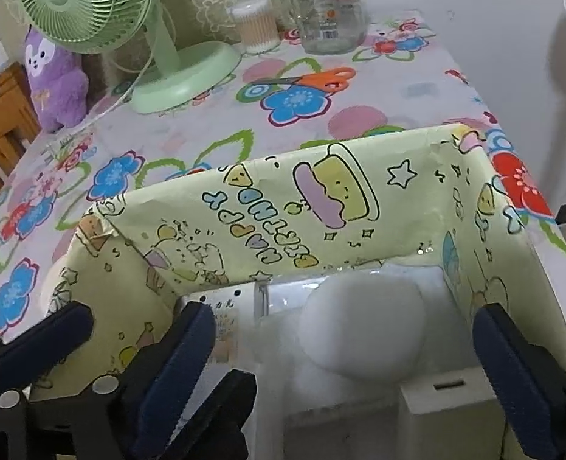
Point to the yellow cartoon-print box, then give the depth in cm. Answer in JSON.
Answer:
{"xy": [346, 181], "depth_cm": 16.3}

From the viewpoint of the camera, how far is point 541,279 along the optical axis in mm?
93

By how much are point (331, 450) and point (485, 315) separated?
0.111m

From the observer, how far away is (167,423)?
3.18 inches

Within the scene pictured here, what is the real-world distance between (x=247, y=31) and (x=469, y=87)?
31.9 cm

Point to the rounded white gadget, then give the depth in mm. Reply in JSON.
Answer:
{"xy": [365, 327], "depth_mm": 142}

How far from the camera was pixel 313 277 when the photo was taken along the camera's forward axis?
21.0cm

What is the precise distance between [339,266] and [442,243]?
0.057 meters

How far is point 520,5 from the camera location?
46.1 cm

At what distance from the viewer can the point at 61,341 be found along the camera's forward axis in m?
0.129

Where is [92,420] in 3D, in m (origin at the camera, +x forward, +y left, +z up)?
(0.065, 0.042, -0.040)

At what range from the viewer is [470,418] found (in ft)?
0.355

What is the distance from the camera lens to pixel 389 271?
205 millimetres

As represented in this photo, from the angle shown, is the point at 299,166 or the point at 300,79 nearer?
the point at 299,166

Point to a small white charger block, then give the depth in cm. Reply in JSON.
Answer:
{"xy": [444, 424], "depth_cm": 11.0}

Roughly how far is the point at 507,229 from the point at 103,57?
0.695 m

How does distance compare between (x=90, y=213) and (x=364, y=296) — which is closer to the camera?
(x=364, y=296)

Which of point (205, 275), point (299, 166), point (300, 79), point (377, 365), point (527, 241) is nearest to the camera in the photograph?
point (527, 241)

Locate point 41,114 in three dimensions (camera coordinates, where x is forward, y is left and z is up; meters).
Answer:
(0.539, 0.438, 0.191)

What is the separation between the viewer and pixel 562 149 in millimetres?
687
